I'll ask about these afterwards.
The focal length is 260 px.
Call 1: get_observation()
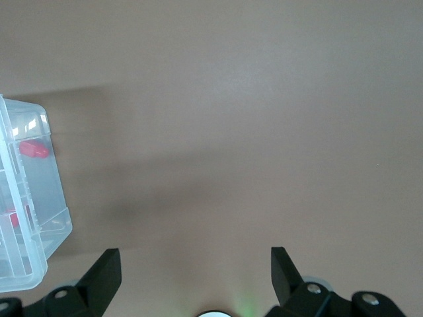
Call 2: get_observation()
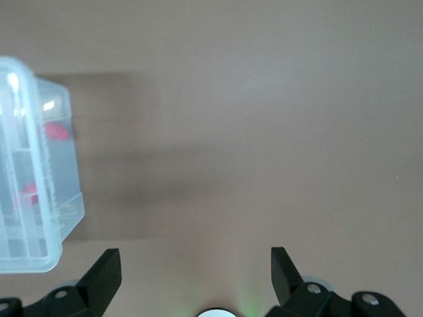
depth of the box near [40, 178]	446 mm
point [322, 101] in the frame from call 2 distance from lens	589 mm
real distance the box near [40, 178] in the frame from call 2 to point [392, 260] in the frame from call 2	840 mm
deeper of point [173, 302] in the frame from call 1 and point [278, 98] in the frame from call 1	point [173, 302] in the frame from call 1
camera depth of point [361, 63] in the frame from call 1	585 mm
